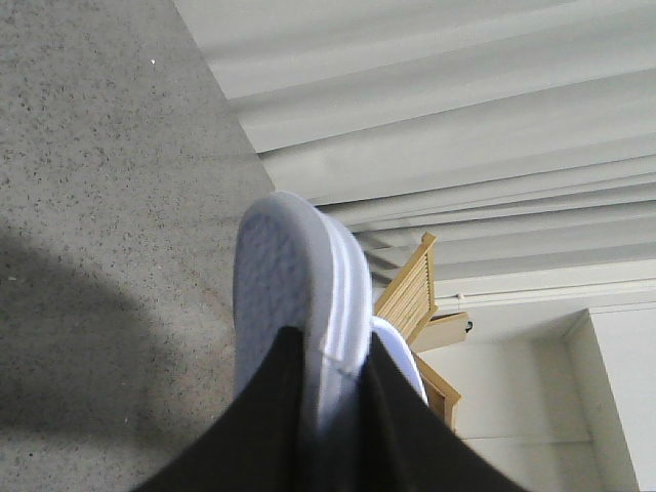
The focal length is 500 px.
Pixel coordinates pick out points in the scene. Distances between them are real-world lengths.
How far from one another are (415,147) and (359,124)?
11.7 centimetres

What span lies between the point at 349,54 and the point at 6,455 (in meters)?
0.52

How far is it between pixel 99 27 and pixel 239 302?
34.7 centimetres

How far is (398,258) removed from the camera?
4.038 feet

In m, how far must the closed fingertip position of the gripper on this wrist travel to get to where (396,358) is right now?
0.04

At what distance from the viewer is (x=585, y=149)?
0.82 metres

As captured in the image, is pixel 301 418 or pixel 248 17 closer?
pixel 301 418

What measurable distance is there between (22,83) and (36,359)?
6.63 inches

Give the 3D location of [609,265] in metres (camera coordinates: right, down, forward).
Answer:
(0.704, 0.102, 1.279)

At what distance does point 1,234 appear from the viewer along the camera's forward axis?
28.7 centimetres

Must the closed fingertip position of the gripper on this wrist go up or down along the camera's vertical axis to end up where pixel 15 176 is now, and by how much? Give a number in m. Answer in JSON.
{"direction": "up", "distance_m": 0.062}

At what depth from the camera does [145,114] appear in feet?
1.52

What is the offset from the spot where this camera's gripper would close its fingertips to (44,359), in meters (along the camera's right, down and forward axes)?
(-0.172, 0.048, 0.193)

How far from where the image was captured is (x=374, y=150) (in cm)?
82.8

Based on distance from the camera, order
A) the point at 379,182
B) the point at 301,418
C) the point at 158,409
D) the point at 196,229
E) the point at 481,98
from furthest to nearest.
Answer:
the point at 379,182 → the point at 481,98 → the point at 196,229 → the point at 158,409 → the point at 301,418

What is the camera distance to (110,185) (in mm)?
397

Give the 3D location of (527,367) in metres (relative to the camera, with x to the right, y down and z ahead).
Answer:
(0.699, 0.500, 1.792)

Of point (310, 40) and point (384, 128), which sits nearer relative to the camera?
point (310, 40)

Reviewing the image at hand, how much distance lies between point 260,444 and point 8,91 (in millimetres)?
315

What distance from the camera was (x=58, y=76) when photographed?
35.0cm

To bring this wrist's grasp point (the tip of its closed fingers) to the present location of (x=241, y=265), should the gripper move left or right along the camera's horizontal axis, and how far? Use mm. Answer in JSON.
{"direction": "left", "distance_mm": 26}

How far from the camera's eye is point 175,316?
0.48 meters

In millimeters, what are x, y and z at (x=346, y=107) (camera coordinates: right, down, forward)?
(26, -169, 723)

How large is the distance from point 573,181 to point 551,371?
110.1 centimetres

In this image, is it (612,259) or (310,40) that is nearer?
(310,40)

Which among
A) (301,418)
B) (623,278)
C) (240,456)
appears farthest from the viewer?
(623,278)

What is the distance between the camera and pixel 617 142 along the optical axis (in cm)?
81.6
